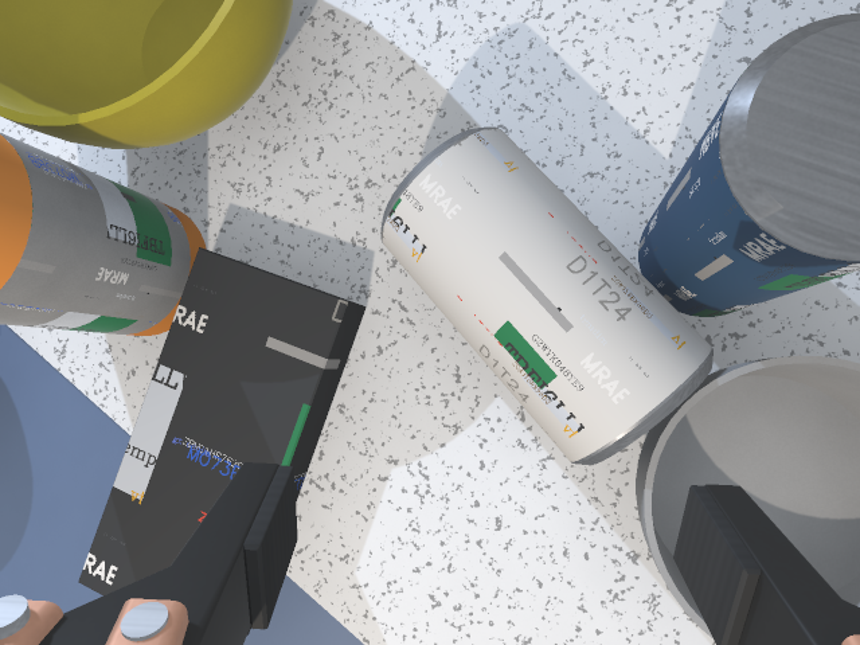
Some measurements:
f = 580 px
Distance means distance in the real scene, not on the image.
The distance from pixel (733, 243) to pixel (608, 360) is 6 centimetres.
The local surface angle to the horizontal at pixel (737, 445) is 0 deg.
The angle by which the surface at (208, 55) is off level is 89 deg.
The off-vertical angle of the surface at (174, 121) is 8 deg.
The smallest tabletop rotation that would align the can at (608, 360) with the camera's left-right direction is 50 deg.
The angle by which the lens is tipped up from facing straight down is 13 deg.
